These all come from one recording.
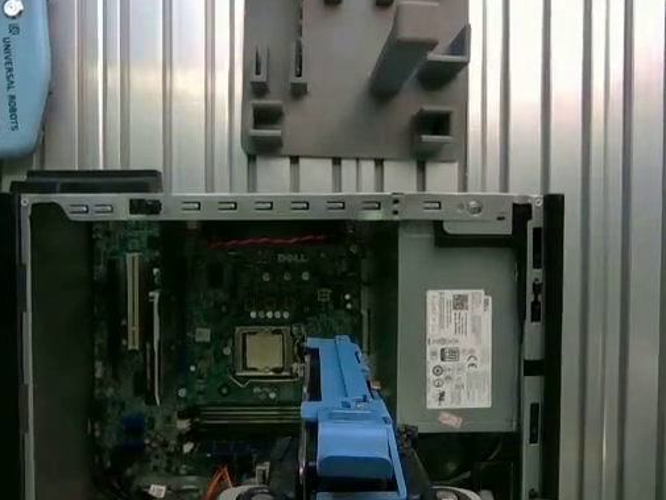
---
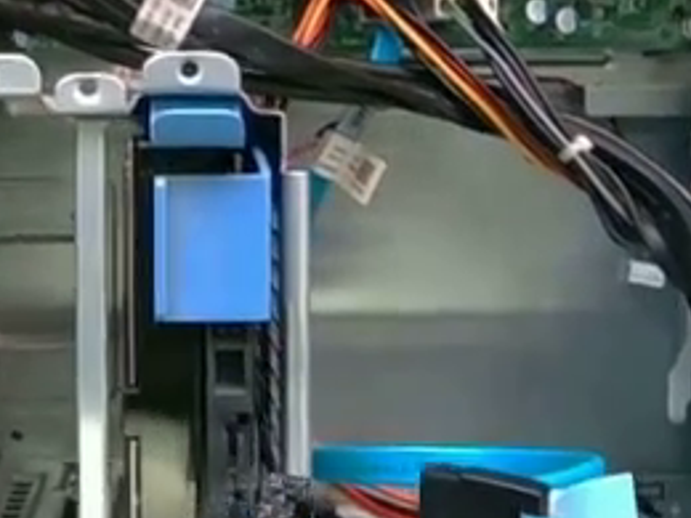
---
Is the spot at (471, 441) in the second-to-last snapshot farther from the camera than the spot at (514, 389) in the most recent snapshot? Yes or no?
yes

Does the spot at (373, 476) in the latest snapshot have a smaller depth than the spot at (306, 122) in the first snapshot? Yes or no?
yes

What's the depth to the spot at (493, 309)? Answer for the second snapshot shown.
363 mm

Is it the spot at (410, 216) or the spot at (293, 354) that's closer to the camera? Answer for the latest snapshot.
the spot at (293, 354)

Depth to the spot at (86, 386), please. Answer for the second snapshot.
189 mm

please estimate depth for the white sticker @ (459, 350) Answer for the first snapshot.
341 mm

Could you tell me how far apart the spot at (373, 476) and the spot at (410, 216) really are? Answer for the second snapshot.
130 mm

